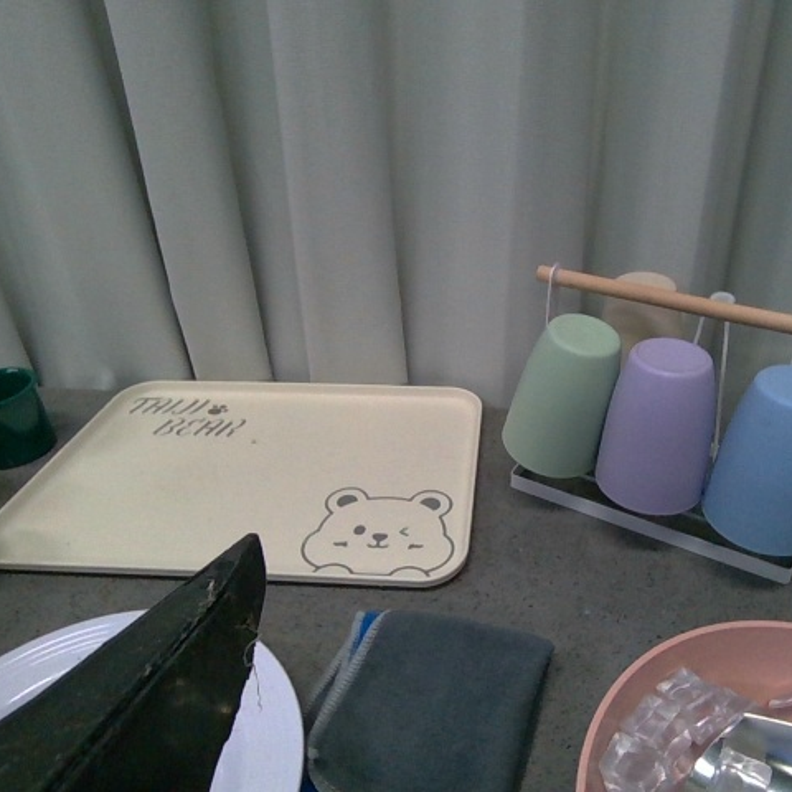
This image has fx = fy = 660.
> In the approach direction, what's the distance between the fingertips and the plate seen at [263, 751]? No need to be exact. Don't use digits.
One hundred twenty-eight millimetres
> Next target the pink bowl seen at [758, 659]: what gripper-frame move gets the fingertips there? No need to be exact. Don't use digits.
One hundred thirty-four millimetres to the right, then one hundred ninety-nine millimetres down, then one hundred thirty-nine millimetres forward
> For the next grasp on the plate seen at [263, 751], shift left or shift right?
Left
